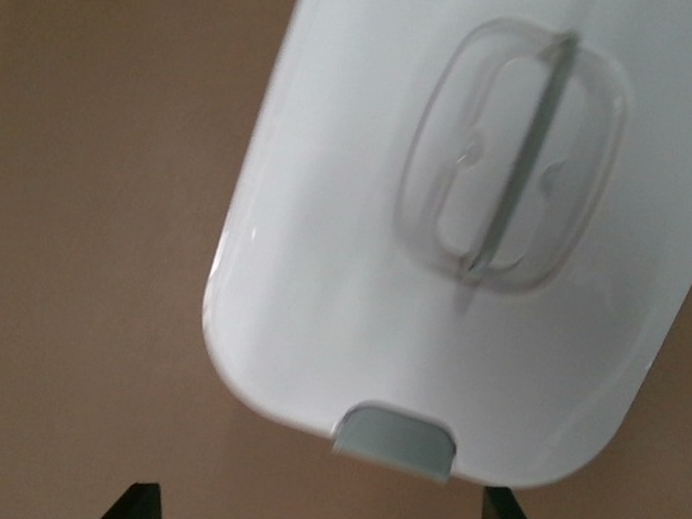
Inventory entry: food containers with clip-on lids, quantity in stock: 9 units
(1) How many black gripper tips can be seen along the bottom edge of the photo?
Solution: Two
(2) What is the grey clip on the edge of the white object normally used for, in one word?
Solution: Fastening
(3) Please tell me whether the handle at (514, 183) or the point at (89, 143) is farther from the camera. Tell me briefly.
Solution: The more distant is the point at (89, 143).
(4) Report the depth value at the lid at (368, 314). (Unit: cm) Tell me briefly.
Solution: It's roughly 27.4 centimeters from the lens.
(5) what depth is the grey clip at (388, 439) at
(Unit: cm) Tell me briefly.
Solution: Estimated at 28.3 centimeters.
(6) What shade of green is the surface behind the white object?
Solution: It's brown, not green
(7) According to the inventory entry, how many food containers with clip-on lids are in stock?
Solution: 9 units
